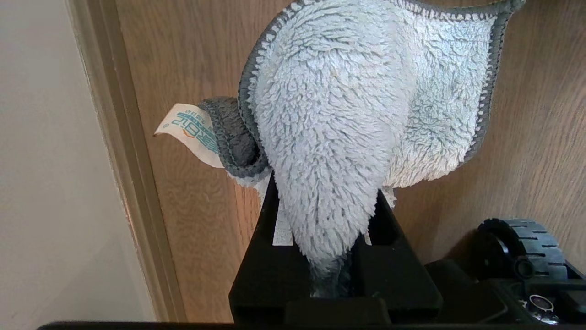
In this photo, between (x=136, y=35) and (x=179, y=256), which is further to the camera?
(x=179, y=256)

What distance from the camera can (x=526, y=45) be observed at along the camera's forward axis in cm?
35.1

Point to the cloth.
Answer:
(348, 114)

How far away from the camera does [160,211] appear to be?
49.0 cm

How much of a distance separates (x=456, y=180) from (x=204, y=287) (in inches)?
18.21

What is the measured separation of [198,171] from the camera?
455 mm

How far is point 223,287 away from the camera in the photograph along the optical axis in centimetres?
54.3

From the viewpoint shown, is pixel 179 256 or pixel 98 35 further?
pixel 179 256

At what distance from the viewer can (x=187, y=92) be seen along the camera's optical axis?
1.340 ft

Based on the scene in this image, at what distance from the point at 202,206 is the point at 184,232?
6.4cm

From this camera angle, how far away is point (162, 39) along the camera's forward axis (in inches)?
15.03

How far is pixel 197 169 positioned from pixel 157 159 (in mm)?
62

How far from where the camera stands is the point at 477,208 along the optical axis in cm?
44.4

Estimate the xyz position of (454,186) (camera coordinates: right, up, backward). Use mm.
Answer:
(234, -25, -431)

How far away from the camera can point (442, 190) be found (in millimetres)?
435

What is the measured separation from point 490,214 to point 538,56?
22.4 cm

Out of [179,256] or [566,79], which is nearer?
[566,79]

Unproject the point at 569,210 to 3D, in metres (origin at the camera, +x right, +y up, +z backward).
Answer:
(0.408, -0.061, -0.436)
